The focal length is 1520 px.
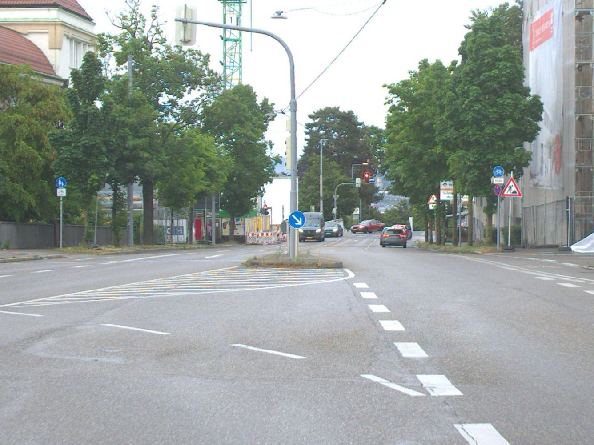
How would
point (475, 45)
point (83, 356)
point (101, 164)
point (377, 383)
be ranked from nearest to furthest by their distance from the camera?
point (377, 383) < point (83, 356) < point (101, 164) < point (475, 45)

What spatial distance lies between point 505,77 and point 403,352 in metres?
45.1

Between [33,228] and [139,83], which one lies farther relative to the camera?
[139,83]

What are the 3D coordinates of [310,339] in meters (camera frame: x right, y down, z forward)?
(0.14, 1.24, 16.37)

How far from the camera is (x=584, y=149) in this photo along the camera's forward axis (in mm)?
59598

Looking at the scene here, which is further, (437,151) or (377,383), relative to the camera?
(437,151)

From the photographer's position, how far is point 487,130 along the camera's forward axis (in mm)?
59214

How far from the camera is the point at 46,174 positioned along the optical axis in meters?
65.3

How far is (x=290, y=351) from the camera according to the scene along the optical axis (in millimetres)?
15211

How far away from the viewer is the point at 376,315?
20.0 meters

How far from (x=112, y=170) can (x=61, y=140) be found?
5556 millimetres

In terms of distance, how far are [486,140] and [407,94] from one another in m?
17.4

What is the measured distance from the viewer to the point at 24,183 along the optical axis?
209 ft

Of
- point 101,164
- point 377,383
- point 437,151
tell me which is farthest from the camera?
point 437,151

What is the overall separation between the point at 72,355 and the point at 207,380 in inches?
102

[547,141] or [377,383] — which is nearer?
[377,383]

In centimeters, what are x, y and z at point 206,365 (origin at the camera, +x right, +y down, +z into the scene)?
(-83, 131, 1400)

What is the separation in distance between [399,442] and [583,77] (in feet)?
171

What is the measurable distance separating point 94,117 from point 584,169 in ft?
64.5

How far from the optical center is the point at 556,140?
67017 millimetres

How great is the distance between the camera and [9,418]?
1046 cm

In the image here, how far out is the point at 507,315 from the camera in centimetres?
2008

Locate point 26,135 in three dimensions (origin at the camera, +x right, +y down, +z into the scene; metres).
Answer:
(-11.75, -3.75, 66.38)
